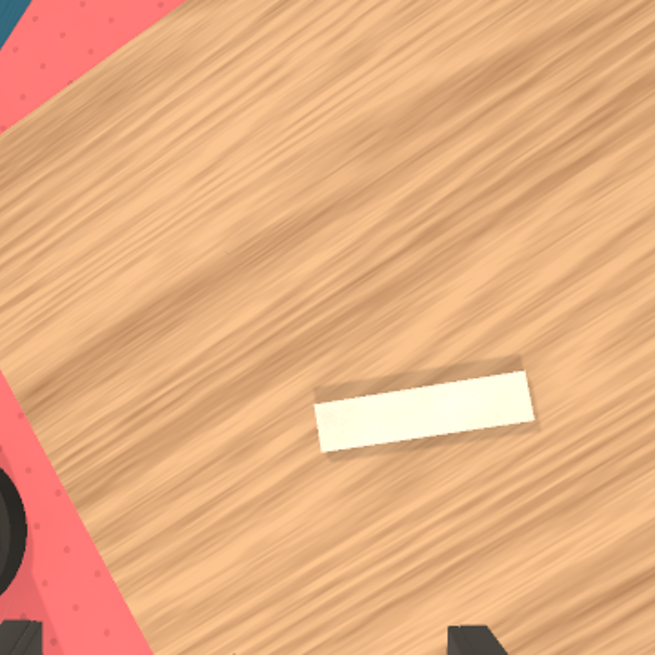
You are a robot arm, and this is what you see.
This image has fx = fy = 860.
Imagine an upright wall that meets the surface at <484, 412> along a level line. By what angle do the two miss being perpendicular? 0 degrees
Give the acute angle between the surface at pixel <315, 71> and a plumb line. 90 degrees
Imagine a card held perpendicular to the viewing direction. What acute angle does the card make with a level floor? 11 degrees
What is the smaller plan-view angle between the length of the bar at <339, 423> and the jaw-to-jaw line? 9 degrees
